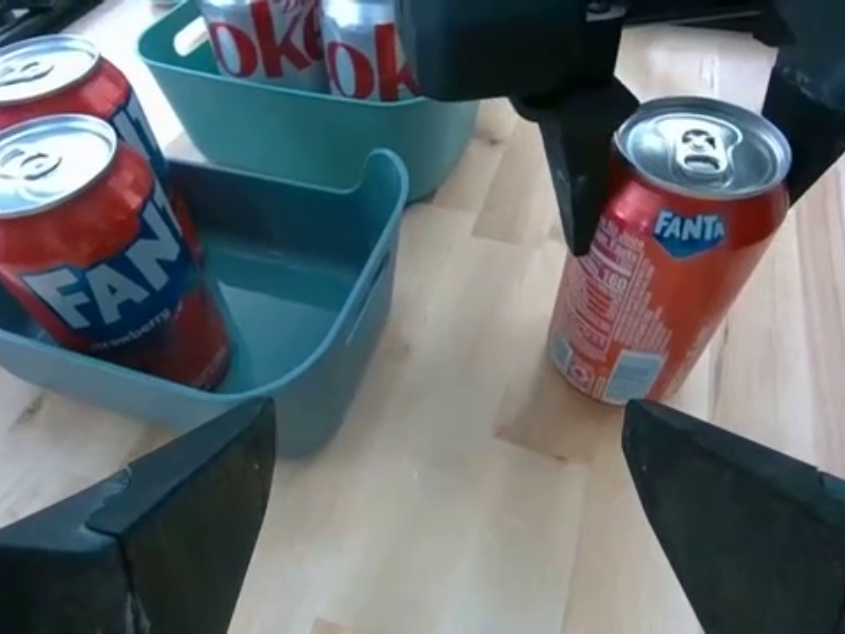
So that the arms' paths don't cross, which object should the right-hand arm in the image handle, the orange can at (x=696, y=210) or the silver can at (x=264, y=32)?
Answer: the orange can
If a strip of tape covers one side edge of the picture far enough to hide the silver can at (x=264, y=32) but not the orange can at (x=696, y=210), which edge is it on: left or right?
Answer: left
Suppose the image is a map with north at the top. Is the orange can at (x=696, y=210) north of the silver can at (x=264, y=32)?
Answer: no
